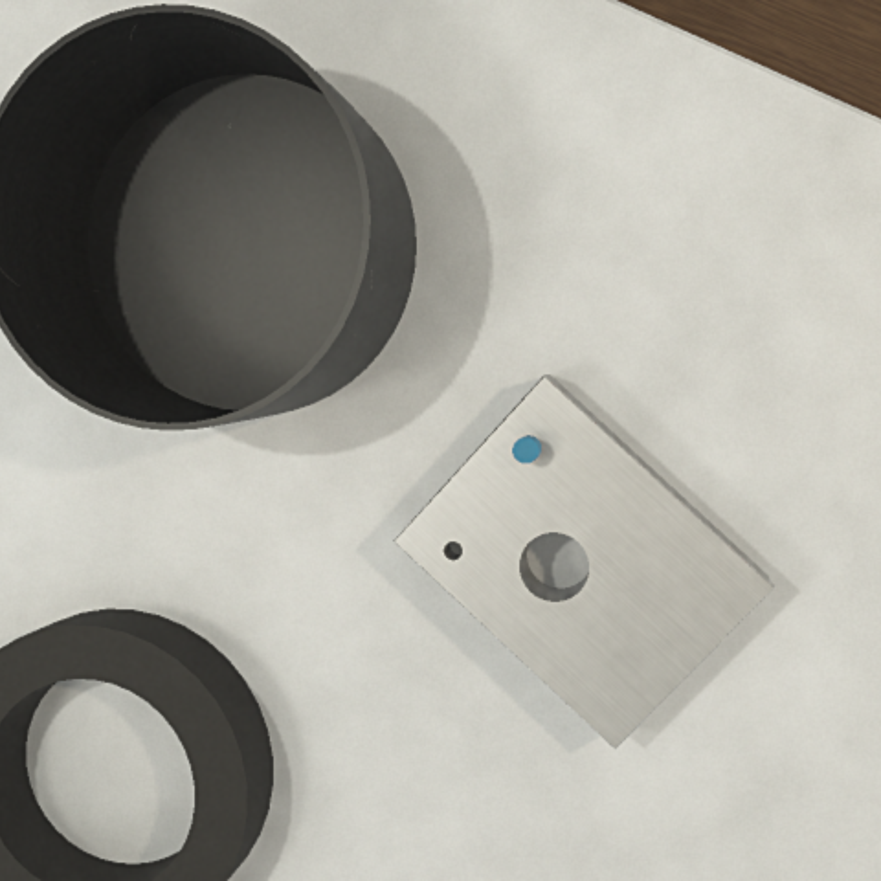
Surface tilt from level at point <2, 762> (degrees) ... 90
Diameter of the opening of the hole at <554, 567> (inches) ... 1
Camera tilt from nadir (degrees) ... 12
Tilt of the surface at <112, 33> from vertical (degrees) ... 1
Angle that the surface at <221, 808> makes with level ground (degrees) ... 0
